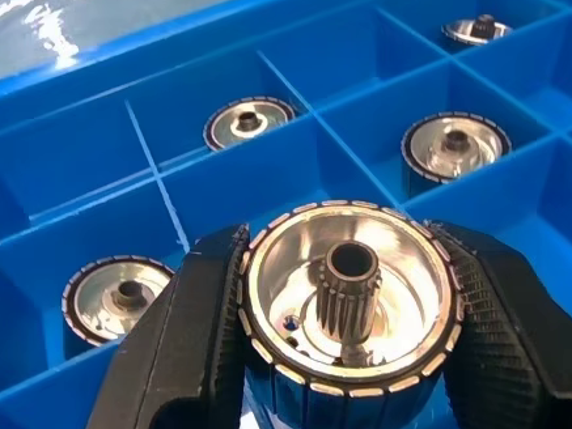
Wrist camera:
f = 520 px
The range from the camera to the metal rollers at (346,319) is 7.9 centimeters.
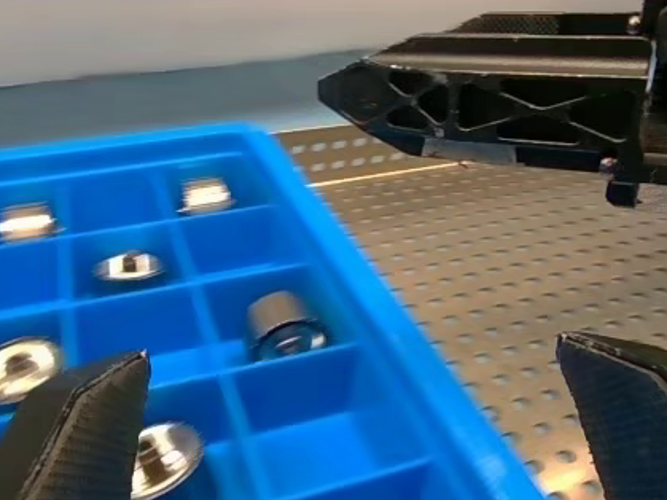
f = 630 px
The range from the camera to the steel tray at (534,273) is 38.2 centimeters.
